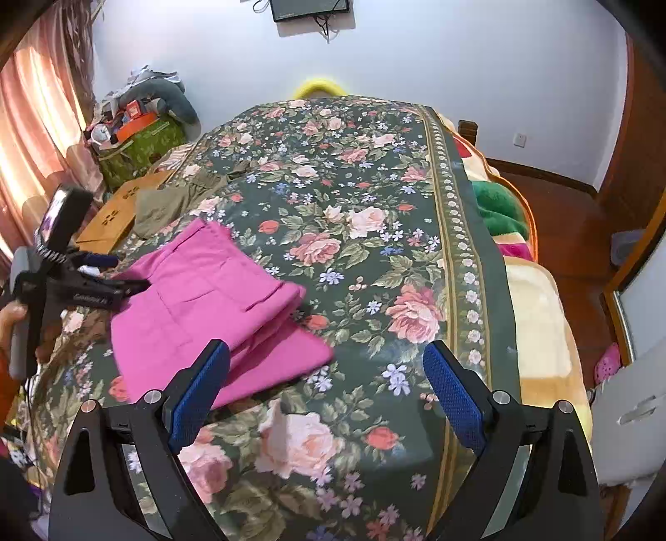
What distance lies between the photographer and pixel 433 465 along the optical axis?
0.118 meters

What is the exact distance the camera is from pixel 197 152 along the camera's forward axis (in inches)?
25.78

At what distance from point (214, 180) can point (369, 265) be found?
1.553 ft

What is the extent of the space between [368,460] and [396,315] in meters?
0.124

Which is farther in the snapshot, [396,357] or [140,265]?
[140,265]

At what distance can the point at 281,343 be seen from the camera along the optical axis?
0.198 m

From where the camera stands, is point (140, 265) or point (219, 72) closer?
point (140, 265)

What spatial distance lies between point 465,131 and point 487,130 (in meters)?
0.779

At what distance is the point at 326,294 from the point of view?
0.265m

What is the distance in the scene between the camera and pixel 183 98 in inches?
46.99

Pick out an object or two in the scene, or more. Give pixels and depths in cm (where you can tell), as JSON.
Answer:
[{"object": "cluttered green box", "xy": [137, 142], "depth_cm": 107.4}, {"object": "wooden floor", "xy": [575, 233]}, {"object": "bedspread", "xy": [375, 187], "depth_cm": 40.4}]

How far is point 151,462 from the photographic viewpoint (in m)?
0.041

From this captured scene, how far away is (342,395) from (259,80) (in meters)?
1.648

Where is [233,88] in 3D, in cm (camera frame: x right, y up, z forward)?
(-57.4, 116.7, 121.3)

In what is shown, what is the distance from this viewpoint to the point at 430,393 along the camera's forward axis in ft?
0.534

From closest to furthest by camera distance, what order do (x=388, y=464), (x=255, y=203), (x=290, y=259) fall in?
(x=388, y=464) → (x=290, y=259) → (x=255, y=203)

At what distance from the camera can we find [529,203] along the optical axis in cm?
114.0

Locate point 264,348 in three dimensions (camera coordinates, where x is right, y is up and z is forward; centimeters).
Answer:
(-4.8, -5.6, 19.1)
